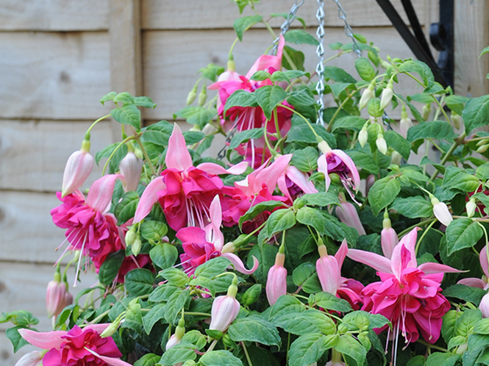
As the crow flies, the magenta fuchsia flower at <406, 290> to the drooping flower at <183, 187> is 201 mm.
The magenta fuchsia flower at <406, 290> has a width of 72 mm.
